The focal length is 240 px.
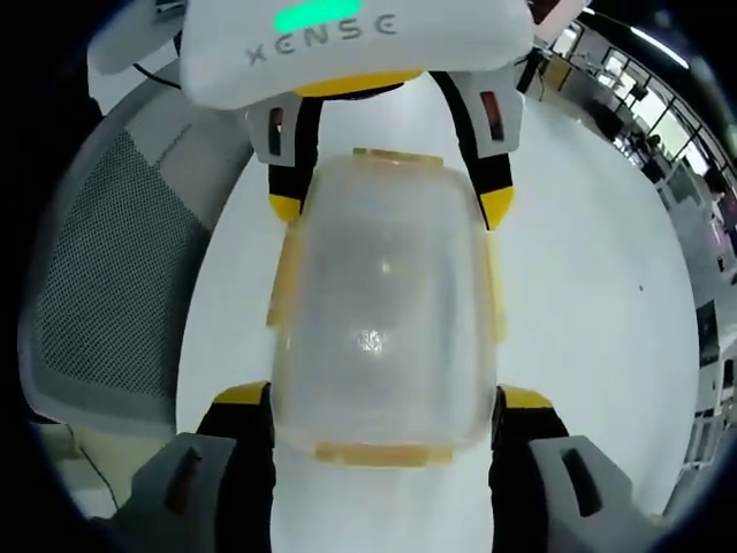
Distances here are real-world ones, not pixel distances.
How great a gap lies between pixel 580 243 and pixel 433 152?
22.3 cm

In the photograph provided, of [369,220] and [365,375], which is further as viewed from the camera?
[369,220]

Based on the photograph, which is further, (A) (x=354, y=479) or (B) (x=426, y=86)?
(B) (x=426, y=86)

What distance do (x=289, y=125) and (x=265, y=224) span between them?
0.433 ft

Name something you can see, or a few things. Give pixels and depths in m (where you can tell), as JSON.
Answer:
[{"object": "chair", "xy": [114, 277]}, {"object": "container", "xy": [380, 311], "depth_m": 0.155}]

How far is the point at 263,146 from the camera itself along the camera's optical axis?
102 mm

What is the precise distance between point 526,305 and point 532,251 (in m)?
0.062

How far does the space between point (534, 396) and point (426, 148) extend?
273 mm

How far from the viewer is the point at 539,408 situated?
71 mm

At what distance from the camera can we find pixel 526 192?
0.248 m

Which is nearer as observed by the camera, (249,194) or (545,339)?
(545,339)

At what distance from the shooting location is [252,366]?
163 millimetres

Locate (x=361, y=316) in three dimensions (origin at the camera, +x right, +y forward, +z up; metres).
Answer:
(-0.010, 0.154, -0.023)

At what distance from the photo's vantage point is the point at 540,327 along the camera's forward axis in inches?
7.40

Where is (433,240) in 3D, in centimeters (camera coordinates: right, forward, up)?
(4.0, 17.0, 2.9)

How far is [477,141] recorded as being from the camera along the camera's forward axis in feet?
0.290

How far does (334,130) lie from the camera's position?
260 millimetres

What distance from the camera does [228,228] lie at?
0.203 meters
